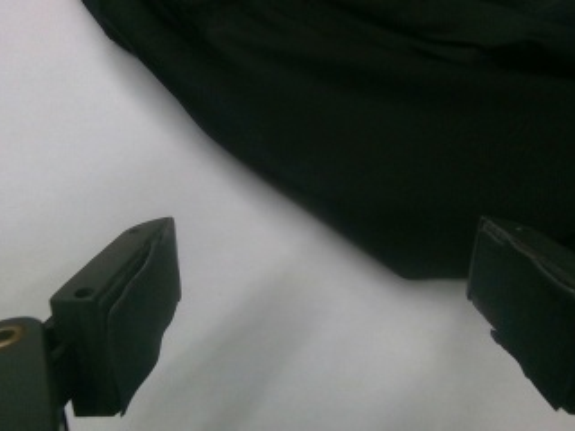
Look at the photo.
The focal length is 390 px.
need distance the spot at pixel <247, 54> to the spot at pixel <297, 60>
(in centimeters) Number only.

3

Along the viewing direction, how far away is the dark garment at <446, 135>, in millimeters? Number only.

190

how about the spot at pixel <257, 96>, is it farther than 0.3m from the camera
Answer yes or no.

No

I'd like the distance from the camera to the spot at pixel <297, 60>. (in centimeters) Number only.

20

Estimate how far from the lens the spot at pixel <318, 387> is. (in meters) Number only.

0.13

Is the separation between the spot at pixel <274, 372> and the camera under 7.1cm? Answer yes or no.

No

